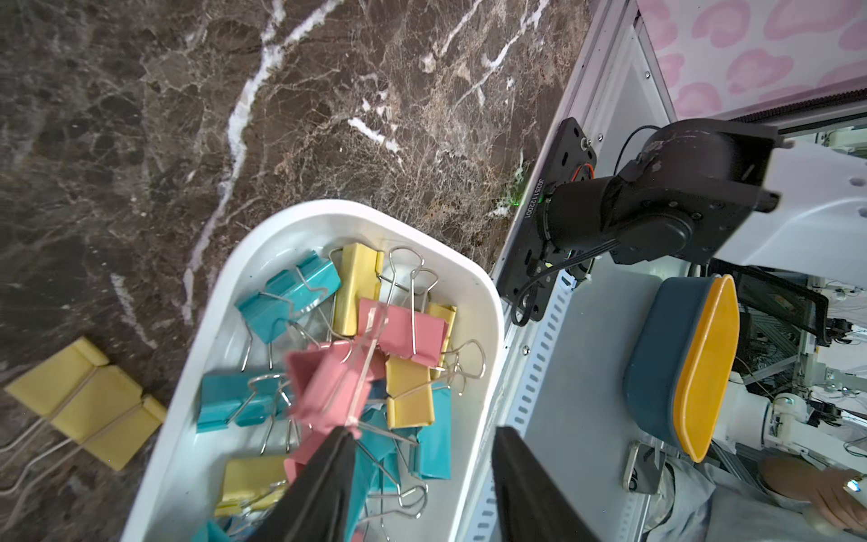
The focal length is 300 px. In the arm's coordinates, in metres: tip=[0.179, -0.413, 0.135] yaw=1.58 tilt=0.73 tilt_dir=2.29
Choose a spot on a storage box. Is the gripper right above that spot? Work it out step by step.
Storage box: pixel (328, 210)
Going straight down, the gripper lands at: (347, 377)
Offset right in the picture: about -0.013 m
Offset up in the picture: about 0.073 m
Picture right, in the arm's axes = (cos(yaw), sin(yaw)) = (cos(1.58), sin(1.58)) = (-0.009, 1.000)
Picture up, in the arm's axes = (-sin(yaw), cos(yaw)) = (-1.000, -0.009)
Move = offset right * picture right + offset up * picture up = -0.013 * (-0.009, 1.000) + 0.073 * (-1.000, -0.009) = (-0.073, -0.014) m
Target = tip + move = (0.179, -0.413) + (-0.073, -0.014) = (0.106, -0.427) m
Length of the move = sqrt((-0.073)^2 + (-0.014)^2) = 0.074 m
Lined up (within 0.02 m)? 0.074 >= 0.02, so no
